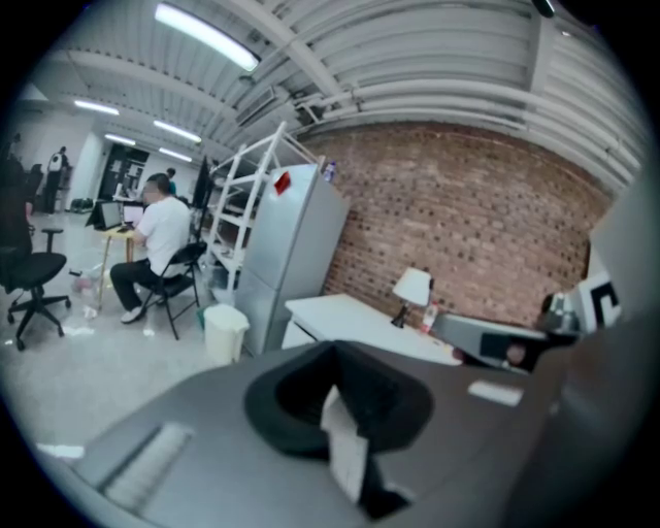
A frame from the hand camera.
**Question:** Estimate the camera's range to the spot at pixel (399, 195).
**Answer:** Its depth is about 114.0 centimetres.

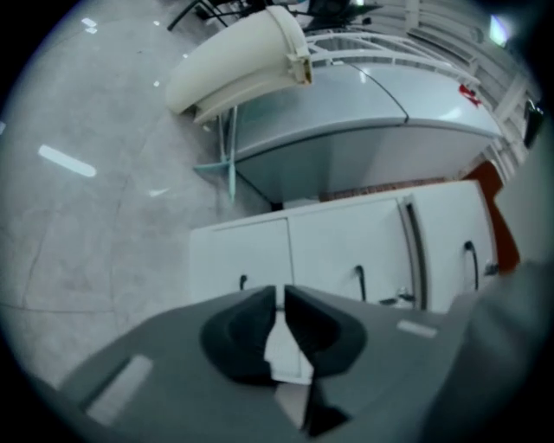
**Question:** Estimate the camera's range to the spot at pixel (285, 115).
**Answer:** Its depth is about 37.2 centimetres.

